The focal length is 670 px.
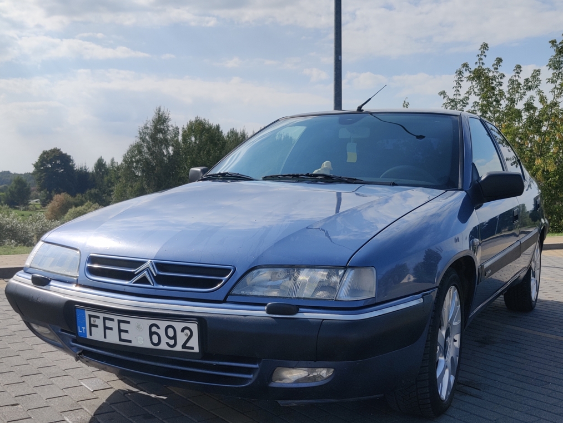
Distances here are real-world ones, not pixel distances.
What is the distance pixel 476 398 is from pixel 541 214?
2982 millimetres

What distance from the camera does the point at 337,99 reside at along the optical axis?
1159cm

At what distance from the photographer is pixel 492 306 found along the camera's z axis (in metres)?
6.67

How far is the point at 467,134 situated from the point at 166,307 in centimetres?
242

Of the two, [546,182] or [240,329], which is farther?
[546,182]

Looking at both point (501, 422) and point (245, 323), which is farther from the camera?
point (501, 422)

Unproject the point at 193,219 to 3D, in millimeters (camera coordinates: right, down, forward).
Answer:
(-410, 41, 3159)

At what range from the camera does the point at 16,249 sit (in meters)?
11.1

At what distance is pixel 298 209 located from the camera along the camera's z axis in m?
3.21

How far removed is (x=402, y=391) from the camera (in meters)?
3.16

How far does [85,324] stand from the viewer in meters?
2.95

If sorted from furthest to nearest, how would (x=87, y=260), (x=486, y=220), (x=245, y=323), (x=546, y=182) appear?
(x=546, y=182)
(x=486, y=220)
(x=87, y=260)
(x=245, y=323)

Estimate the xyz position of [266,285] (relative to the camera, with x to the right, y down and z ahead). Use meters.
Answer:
(-0.06, 0.30, 2.68)

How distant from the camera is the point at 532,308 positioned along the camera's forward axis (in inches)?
255

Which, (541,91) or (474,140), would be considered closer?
(474,140)

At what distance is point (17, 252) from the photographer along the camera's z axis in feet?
34.5

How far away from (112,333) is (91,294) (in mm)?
218

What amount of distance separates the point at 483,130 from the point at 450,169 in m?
1.15

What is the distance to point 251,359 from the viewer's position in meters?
2.66

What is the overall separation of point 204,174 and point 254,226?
5.86 feet

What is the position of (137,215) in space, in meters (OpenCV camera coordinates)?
(-0.71, 0.02, 3.38)

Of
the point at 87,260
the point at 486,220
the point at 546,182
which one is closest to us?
the point at 87,260

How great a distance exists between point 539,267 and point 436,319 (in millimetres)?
4049
